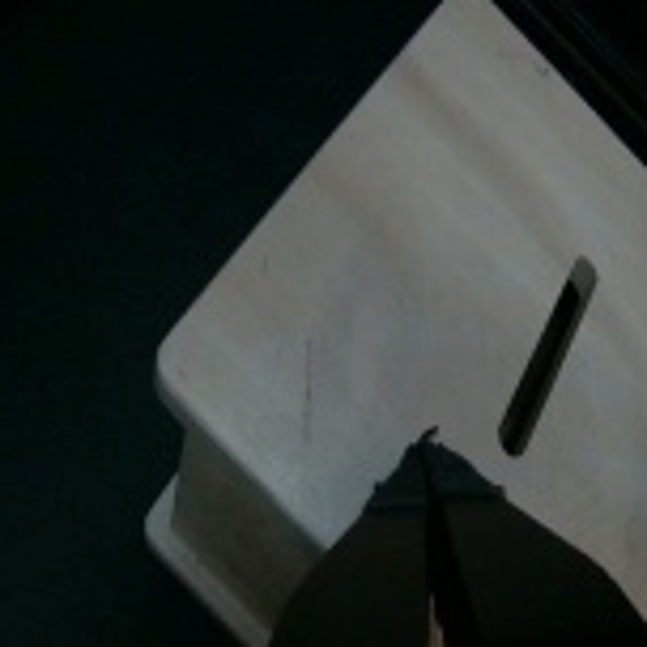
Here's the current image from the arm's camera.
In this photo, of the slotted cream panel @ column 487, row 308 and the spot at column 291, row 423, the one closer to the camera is the spot at column 291, row 423.
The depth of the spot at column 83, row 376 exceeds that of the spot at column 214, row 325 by 0.103 meters.
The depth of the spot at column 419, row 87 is 0.188 meters.
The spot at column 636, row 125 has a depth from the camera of 0.389 meters.
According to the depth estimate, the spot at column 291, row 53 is 0.333 meters from the camera.
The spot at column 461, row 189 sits 0.180 meters from the camera.
